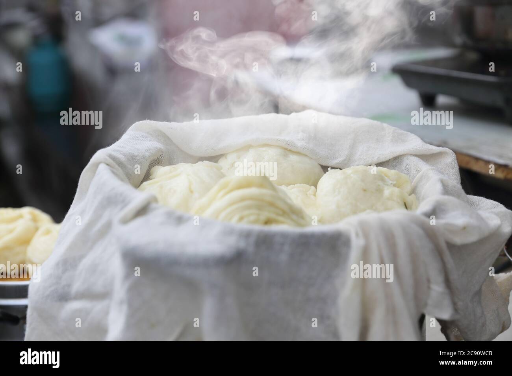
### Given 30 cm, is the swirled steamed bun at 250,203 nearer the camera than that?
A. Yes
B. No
B. No

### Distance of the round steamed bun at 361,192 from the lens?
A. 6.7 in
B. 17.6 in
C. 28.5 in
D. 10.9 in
C. 28.5 in

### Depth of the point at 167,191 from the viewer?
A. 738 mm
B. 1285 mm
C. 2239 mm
A. 738 mm

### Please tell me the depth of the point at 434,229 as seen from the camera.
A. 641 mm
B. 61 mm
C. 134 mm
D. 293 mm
A. 641 mm

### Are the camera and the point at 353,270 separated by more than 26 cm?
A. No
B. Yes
B. Yes

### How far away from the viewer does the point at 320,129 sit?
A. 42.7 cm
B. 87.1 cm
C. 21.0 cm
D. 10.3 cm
B. 87.1 cm

